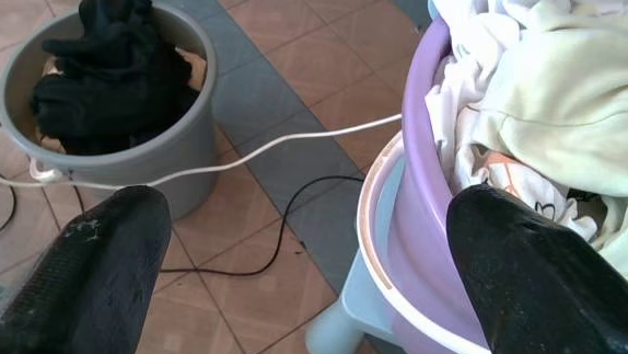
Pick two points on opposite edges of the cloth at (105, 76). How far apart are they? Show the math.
Real size ~ 20.5 cm
Endpoints: (36, 119), (163, 41)
Size in pixels = sqrt((163 - 36)**2 + (119 - 41)**2) = 149 px
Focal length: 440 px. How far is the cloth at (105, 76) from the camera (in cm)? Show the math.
Depth = focal length * real size / size in pixels = 440 * 20.5 / 149 = 60.5 cm
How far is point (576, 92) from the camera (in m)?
0.23
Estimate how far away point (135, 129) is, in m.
0.63
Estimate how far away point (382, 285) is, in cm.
29.2
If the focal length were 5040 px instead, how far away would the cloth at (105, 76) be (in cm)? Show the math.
Depth = focal length * real size / size in pixels = 5040 * 20.5 / 149 = 693.4 cm
